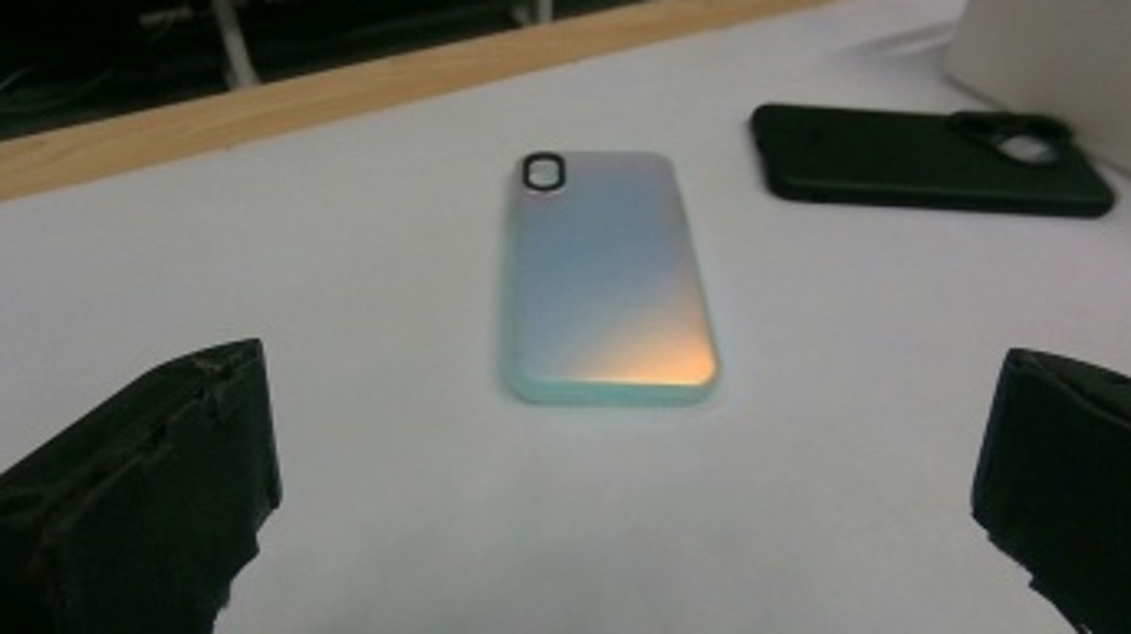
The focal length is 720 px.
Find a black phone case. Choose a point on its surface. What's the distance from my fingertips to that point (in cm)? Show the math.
Where the fingertips would meet: pixel (619, 393), depth ≈ 11.4 cm
Black phone case: pixel (928, 159), depth ≈ 34.5 cm
Forward = object depth - fingertip depth = 34.5 - 11.4 = 23.1 cm
Right of the fingertips ≈ 17.0 cm
Down from the fingertips ≈ -9.8 cm
Total distance = sqrt(forward^2 + right^2 + down^2) = sqrt(23.1^2 + 17.0^2 + (-9.8)^2) = 30.3 cm
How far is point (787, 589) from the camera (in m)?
0.202
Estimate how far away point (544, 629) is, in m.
0.191
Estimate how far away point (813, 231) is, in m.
0.317
